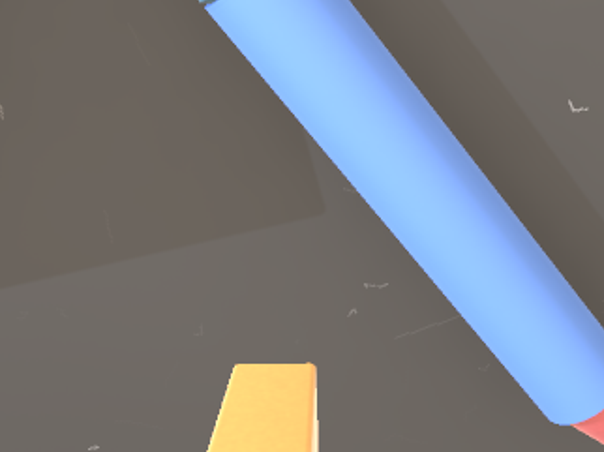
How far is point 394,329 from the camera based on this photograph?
177mm

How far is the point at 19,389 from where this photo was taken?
18.6cm

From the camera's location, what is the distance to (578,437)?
0.604ft

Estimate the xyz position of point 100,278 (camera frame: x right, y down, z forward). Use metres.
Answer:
(-0.034, 0.009, 0.177)

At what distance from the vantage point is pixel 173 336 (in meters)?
0.180

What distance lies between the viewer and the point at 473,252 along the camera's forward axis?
0.500ft

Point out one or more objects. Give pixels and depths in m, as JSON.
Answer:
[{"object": "marker", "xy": [398, 152], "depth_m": 0.147}]

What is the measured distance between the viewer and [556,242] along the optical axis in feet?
0.555

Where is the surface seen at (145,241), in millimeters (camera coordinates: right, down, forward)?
(-26, 3, 173)

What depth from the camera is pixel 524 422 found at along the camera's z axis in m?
0.183

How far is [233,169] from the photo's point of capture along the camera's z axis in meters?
0.167
